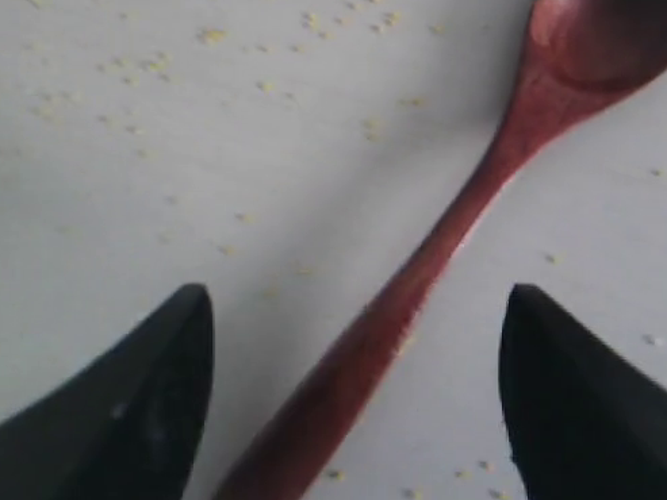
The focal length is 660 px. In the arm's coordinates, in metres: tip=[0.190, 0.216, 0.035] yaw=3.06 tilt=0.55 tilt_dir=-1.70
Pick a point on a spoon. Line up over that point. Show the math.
Spoon: at (620, 3)
Spot straight below the gripper: (353, 320)
Offset right in the picture ≈ 0.068 m
Offset up in the picture ≈ 0.082 m
Picture right, in the arm's axes = (cos(yaw), sin(yaw)) = (cos(3.06), sin(3.06)) = (-0.997, 0.082)
Picture up, in the arm's axes = (-sin(yaw), cos(yaw)) = (-0.082, -0.997)
Move = offset right × picture right + offset up × picture up = 0.068 × (-0.997, 0.082) + 0.082 × (-0.082, -0.997) = (-0.075, -0.076) m
Goal = tip + move = (0.190, 0.216) + (-0.075, -0.076) = (0.115, 0.140) m
Distance to move = √((-0.075)² + (-0.076)²) = 0.107 m
Lined up before the move (within 0.02 m)? 0.107 ≥ 0.02, so no
